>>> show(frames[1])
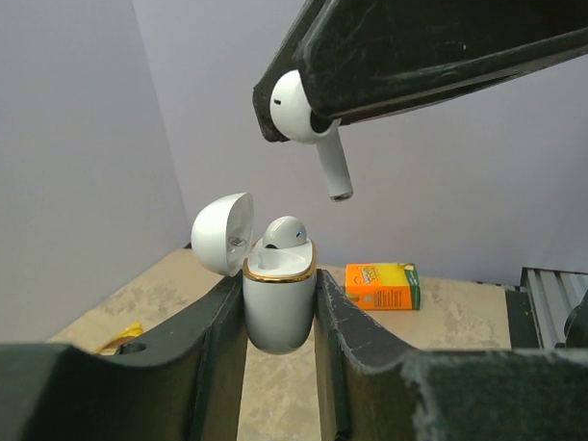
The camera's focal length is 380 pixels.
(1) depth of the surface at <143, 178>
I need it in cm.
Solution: 80.6cm from the camera.
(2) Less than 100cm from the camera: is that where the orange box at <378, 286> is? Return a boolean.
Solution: True
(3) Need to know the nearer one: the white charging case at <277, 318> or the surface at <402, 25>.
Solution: The surface at <402, 25> is nearer the lens.
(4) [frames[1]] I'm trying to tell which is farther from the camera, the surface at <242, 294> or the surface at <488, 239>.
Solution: I'd go with the surface at <488, 239>.
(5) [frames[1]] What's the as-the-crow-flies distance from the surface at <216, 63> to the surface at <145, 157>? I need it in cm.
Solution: Close to 25.1cm.
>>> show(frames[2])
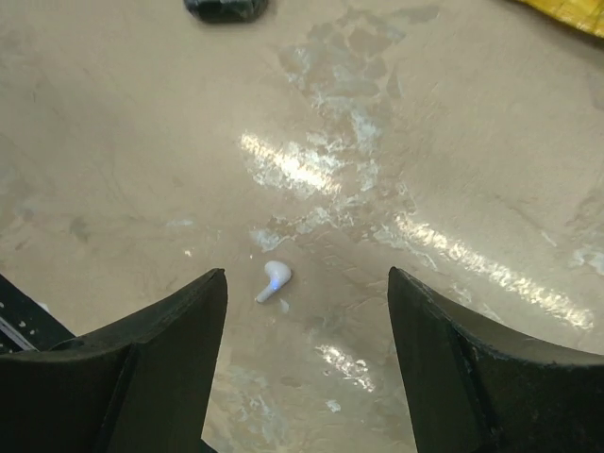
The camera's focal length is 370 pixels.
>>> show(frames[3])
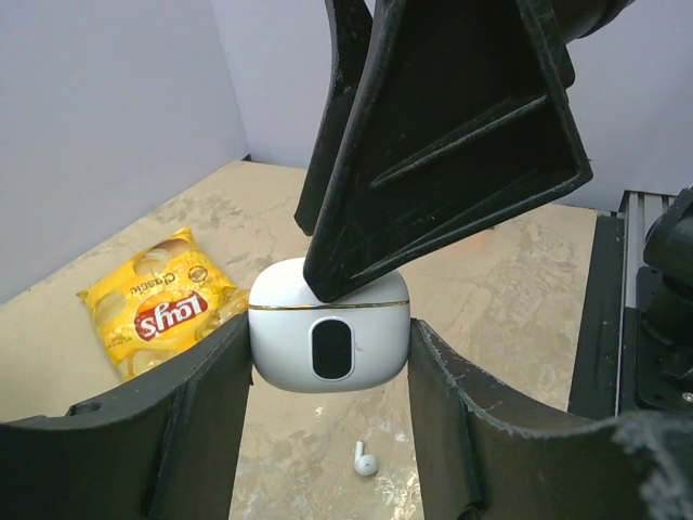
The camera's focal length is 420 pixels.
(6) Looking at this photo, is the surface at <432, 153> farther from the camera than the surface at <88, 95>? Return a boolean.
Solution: False
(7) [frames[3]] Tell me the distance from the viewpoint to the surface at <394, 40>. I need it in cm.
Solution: Roughly 9.7cm from the viewpoint.
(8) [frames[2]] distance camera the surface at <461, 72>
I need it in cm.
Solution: 24.1cm, roughly.
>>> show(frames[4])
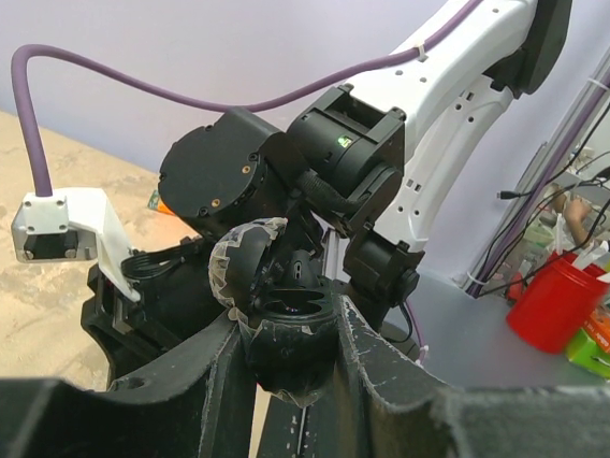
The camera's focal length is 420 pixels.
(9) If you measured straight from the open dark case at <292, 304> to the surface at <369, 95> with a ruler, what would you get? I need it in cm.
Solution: approx 21.6cm
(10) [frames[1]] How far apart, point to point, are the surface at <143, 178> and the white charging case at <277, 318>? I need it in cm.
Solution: Just about 77.1cm.
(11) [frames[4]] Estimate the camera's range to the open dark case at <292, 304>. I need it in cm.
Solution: The camera is 11.4cm from the open dark case at <292, 304>.
